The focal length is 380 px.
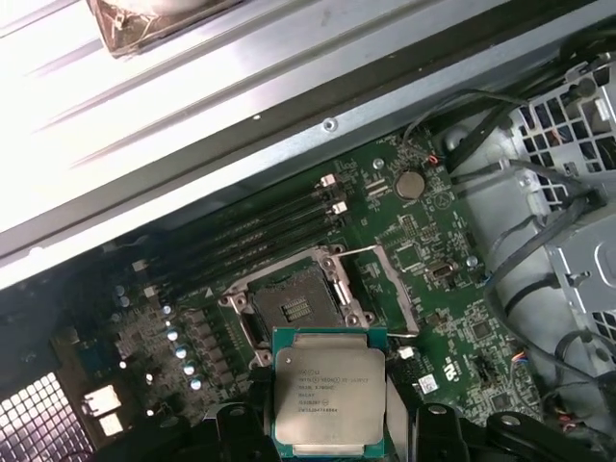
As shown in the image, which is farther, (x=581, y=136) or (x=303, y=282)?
(x=303, y=282)

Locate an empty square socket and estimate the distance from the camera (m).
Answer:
(294, 306), 0.286 m

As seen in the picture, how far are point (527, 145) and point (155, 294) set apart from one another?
294 mm

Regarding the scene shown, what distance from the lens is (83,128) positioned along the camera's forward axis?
0.991 ft

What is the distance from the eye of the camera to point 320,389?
14.3 centimetres

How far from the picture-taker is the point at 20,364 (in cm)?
22.2

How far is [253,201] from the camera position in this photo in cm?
28.3

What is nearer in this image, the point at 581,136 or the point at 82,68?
the point at 581,136

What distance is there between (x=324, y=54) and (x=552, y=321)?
279mm

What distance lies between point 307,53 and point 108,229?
0.227 metres

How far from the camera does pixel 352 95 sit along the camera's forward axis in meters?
0.132

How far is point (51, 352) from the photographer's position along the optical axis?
0.851 feet

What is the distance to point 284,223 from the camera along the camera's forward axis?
0.928ft

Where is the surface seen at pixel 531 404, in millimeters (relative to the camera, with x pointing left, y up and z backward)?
(-173, -131, -291)

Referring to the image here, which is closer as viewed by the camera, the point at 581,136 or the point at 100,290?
the point at 581,136

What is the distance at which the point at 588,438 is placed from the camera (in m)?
0.286

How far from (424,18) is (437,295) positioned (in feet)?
0.704

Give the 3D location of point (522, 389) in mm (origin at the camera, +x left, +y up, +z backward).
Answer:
(-166, -119, -291)
